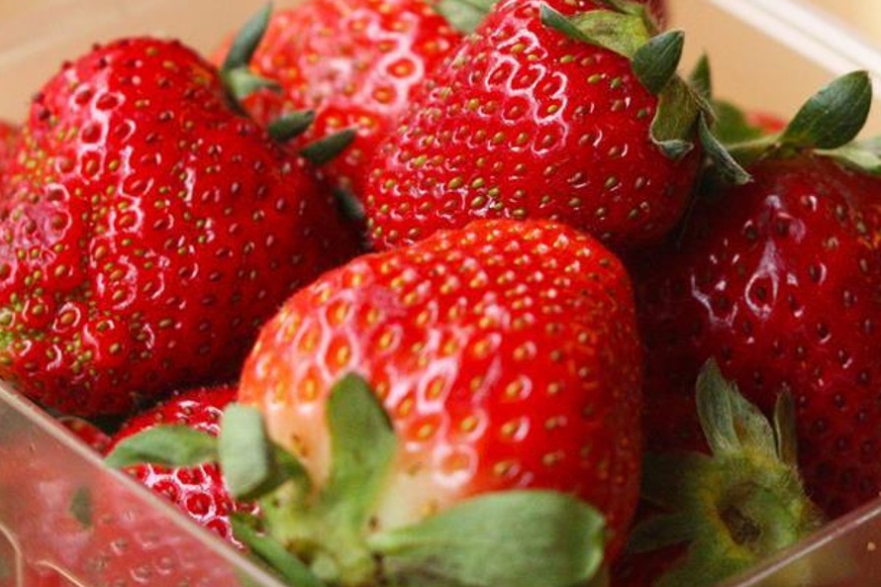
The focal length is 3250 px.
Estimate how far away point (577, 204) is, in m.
0.31
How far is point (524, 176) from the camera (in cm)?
31.3
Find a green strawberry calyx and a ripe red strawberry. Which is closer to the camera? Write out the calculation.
Green strawberry calyx: pixel (401, 562), depth ~ 27.7 cm
Ripe red strawberry: pixel (816, 299), depth ~ 31.6 cm
Depths: 27.7 < 31.6
Closer to the camera: green strawberry calyx
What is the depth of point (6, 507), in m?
0.32
